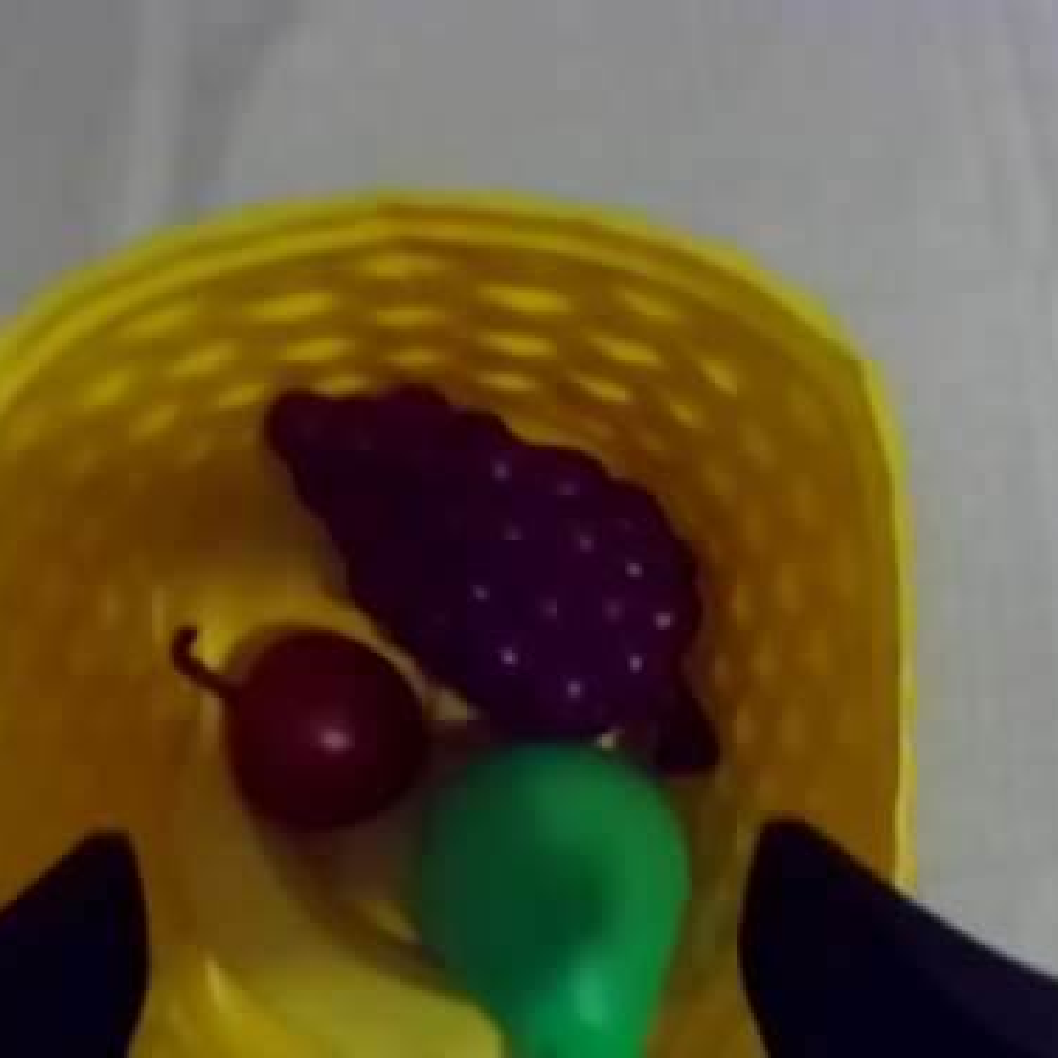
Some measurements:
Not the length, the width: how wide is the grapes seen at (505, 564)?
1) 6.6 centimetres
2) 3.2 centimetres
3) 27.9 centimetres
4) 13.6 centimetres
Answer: 1
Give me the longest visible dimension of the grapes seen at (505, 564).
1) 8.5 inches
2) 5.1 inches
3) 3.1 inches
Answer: 2
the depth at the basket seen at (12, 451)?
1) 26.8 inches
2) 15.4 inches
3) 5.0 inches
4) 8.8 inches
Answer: 4
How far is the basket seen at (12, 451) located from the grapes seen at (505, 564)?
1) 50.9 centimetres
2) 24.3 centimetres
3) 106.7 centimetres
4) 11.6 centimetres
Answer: 4
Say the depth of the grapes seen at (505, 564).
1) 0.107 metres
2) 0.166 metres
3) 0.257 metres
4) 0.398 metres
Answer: 3
